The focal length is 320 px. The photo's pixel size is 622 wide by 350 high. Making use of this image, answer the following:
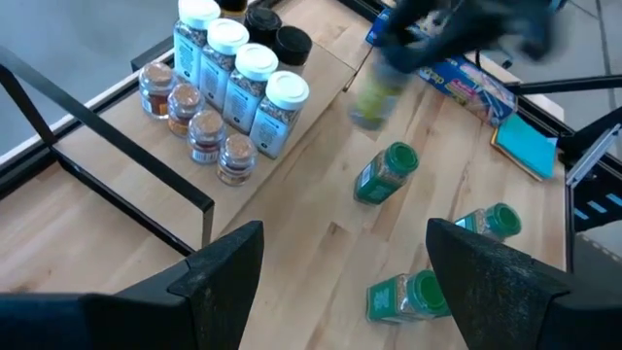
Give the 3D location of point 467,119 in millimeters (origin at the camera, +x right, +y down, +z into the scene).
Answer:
(336, -127, 679)

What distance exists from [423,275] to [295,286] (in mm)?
153

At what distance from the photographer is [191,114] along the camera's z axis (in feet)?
1.148

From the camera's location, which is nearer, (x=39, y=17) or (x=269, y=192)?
(x=269, y=192)

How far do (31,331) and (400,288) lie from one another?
13.56 inches

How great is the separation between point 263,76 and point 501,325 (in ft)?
1.025

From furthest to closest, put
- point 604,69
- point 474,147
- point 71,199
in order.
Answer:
point 604,69 > point 474,147 > point 71,199

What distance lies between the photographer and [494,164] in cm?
63.3

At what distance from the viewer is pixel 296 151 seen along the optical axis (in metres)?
0.488

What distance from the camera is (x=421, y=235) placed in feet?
1.600

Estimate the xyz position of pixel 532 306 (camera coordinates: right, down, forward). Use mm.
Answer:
(42, 25, 60)

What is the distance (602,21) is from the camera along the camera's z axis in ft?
12.227

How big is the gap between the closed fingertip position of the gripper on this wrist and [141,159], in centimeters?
16.8

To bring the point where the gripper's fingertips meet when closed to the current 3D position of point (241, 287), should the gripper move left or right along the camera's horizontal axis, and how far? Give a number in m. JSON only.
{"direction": "left", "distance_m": 0.029}

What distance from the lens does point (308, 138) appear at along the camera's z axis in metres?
0.508

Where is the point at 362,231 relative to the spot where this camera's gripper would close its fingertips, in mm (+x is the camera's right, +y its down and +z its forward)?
(62, 60, 349)

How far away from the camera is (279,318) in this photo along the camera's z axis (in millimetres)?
365

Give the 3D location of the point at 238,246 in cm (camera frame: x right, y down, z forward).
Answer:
(-1.9, 1.8, 8.2)

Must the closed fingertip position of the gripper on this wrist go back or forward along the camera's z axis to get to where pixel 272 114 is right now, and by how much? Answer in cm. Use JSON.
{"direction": "forward", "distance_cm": 22.6}

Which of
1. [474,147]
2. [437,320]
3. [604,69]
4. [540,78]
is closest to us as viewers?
[437,320]

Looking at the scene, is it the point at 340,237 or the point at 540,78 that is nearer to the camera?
the point at 340,237

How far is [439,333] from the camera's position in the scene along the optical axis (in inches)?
16.52

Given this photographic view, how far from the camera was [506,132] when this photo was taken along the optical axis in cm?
67.1

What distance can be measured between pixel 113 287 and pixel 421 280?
321 mm

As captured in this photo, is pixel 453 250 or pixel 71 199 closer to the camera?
pixel 453 250

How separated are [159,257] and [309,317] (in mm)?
188

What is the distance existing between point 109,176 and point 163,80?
120mm
